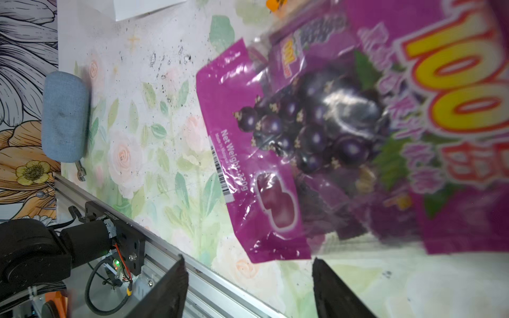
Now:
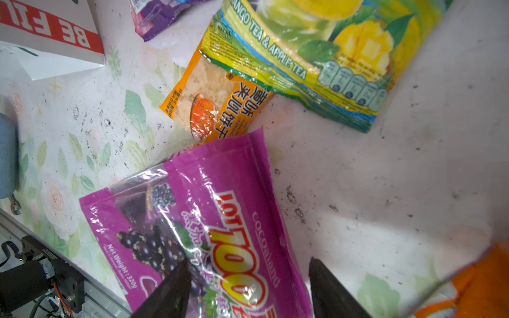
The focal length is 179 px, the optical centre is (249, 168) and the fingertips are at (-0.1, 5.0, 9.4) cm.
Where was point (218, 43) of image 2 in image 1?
out of view
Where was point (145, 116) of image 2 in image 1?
[234, 37]
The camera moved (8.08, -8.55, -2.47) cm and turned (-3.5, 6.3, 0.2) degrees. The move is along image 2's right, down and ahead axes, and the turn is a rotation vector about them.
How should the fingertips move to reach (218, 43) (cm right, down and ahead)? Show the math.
In image 1: out of view, so can't triangulate
Depth by eye ≈ 13.3 cm
Right of the camera ≈ -2.3 cm
Down from the camera ≈ -8.7 cm
Offset = (right, down, depth) - fingertips = (-2.3, -8.7, 13.3) - (-0.1, 5.0, 9.4) = (-2.2, -13.7, 3.9) cm
Is that point where the fingertips would close? no
